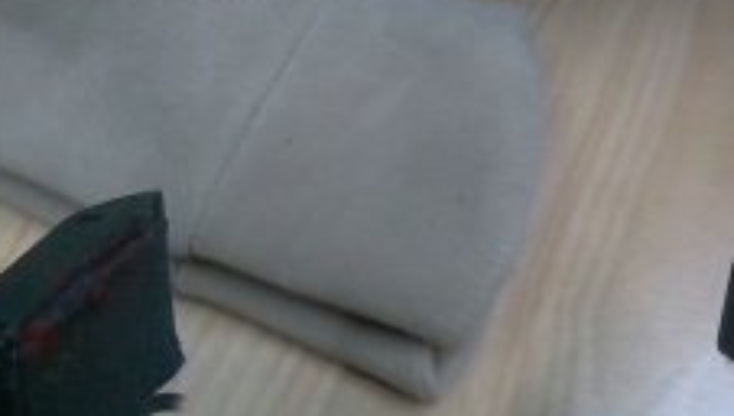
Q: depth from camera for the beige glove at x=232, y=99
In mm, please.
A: 130
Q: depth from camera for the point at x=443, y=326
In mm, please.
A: 115
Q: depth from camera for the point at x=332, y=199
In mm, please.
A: 122
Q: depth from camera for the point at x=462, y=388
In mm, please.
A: 134
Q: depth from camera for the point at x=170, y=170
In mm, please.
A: 130
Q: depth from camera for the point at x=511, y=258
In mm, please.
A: 118
